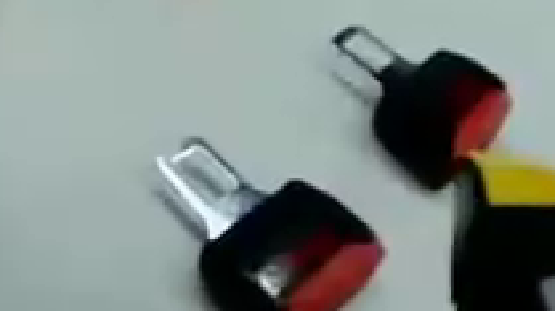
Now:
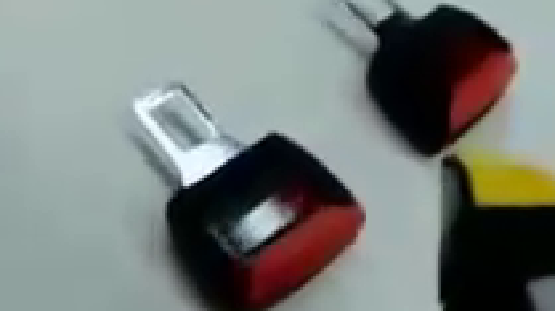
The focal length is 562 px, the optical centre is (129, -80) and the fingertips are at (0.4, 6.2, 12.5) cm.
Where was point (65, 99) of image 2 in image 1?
[86, 158]
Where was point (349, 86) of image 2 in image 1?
[356, 132]
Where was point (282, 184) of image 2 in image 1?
[309, 227]
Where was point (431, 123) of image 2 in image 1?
[436, 161]
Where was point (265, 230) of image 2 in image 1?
[297, 271]
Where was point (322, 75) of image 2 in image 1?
[330, 123]
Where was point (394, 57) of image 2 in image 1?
[398, 102]
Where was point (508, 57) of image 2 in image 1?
[503, 95]
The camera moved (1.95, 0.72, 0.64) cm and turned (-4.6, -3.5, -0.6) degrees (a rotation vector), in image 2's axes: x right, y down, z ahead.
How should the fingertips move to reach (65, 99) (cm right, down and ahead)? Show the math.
In image 1: (86, 158)
Lens distortion: large, but it has little effect on this depth
With the camera's turn undone = (86, 158) rotated by (4.6, 3.5, 0.6) degrees = (119, 106)
Parallax in x = 119 - 65 = 54 px
Pixels from centre = 119 - 129 = -10 px
Depth = (focal length * move right - pixels from centre * move ahead) / parallax = (562 * 1.95 - (-10) * 0.64) / 54 = (1095.9 - (-6.4)) / 54 = 1102.3 / 54 = 20.4 cm
Right of the camera ~ -2.4 cm
Down from the camera ~ 6.7 cm
From the fingertips = (right, down, depth) - fingertips = (-2.4, 6.7, 20.4) - (0.4, 6.2, 12.5) = (-2.8, 0.5, 7.9) cm
Is that point where the fingertips would close? no
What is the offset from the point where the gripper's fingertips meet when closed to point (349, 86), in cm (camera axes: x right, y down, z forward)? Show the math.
In image 1: (356, 132)
Lens distortion: too large to triangulate
Depth by eye ~ 20.5 cm
Right of the camera ~ 8.8 cm
Down from the camera ~ 6.6 cm
From the fingertips = (right, down, depth) - fingertips = (8.8, 6.6, 20.5) - (0.4, 6.2, 12.5) = (8.4, 0.4, 8.0) cm
Is that point where the fingertips would close? no
